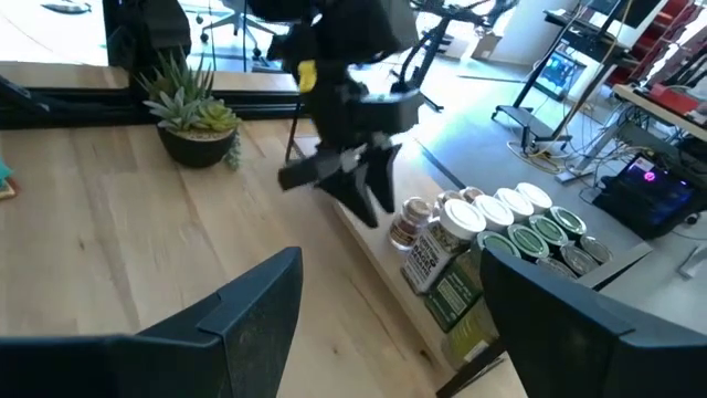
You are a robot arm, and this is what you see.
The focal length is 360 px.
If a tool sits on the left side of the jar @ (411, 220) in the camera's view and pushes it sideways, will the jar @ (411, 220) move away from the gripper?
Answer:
yes
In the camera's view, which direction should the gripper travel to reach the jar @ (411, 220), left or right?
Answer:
right
